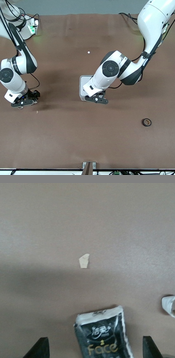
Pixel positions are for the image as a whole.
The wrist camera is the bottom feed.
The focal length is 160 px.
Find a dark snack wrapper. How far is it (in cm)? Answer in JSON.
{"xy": [104, 347], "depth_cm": 16.2}
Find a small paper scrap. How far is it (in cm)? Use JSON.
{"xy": [83, 260], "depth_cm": 18.8}
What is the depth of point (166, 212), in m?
0.186
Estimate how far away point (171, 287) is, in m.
0.193
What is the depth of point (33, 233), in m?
0.185
